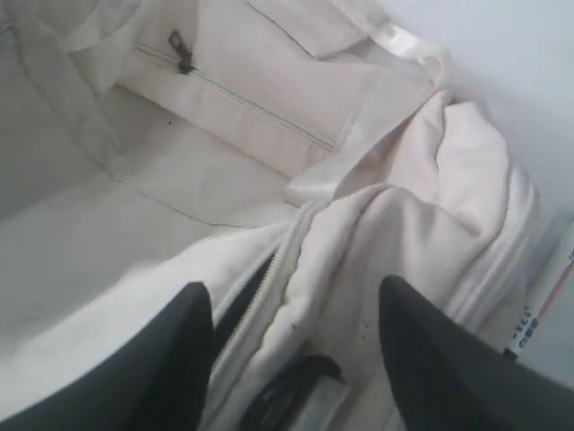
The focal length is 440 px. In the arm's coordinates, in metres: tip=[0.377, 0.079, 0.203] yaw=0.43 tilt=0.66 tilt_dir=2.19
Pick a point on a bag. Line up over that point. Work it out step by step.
Bag: at (301, 171)
Where the gripper would land: (320, 325)
Offset right in the picture ≈ -0.012 m
Offset up in the picture ≈ 0.103 m
Picture right, in the arm's axes = (cos(yaw), sin(yaw)) = (cos(0.43), sin(0.43)) = (0.909, 0.417)
Picture up, in the arm's axes = (-sin(yaw), cos(yaw)) = (-0.417, 0.909)
Move = offset right * picture right + offset up * picture up = -0.012 * (0.909, 0.417) + 0.103 * (-0.417, 0.909) = (-0.054, 0.089) m
Target = tip + move = (0.377, 0.079) + (-0.054, 0.089) = (0.323, 0.168) m
Length of the move = sqrt((-0.054)^2 + 0.089^2) = 0.104 m
Lined up already (within 0.02 m)? 0.104 >= 0.02, so no
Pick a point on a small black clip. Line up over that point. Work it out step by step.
Small black clip: at (176, 40)
Where the gripper would land: (320, 325)
Offset right in the picture ≈ -0.110 m
Offset up in the picture ≈ 0.211 m
Picture right, in the arm's axes = (cos(yaw), sin(yaw)) = (cos(0.43), sin(0.43)) = (0.909, 0.417)
Picture up, in the arm's axes = (-sin(yaw), cos(yaw)) = (-0.417, 0.909)
Move = offset right * picture right + offset up * picture up = -0.110 * (0.909, 0.417) + 0.211 * (-0.417, 0.909) = (-0.188, 0.146) m
Target = tip + move = (0.377, 0.079) + (-0.188, 0.146) = (0.189, 0.225) m
Length of the move = sqrt((-0.188)^2 + 0.146^2) = 0.238 m
Lined up already (within 0.02 m)? 0.238 >= 0.02, so no
